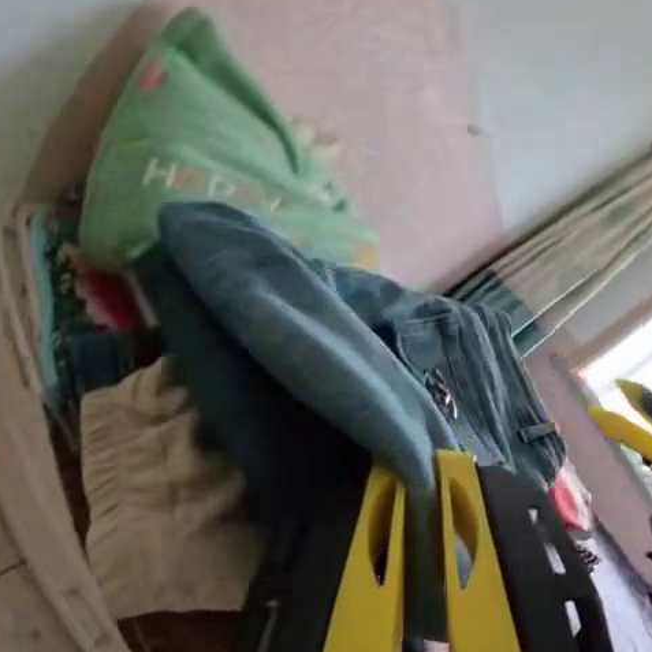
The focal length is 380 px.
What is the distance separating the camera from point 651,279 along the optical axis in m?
2.84

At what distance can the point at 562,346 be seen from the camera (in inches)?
127.90

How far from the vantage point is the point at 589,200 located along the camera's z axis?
275.5 centimetres

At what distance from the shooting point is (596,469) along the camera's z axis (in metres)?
2.98

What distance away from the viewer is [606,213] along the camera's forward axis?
2705 mm

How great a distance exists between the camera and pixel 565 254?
287.2 cm

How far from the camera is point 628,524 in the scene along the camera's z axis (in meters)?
2.73
